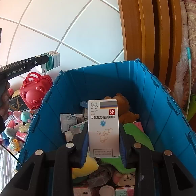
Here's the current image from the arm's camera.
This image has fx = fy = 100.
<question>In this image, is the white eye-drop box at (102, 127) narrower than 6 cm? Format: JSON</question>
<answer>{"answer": true}</answer>
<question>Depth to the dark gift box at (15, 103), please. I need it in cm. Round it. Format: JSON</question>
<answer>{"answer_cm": 71}</answer>
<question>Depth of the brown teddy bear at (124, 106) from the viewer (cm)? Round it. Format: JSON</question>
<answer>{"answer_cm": 50}</answer>
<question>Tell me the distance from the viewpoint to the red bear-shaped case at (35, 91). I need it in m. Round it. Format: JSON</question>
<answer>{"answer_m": 0.65}</answer>
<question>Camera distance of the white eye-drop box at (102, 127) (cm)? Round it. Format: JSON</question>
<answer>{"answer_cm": 10}</answer>
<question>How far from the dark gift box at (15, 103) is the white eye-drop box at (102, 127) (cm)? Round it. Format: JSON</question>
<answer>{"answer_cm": 101}</answer>
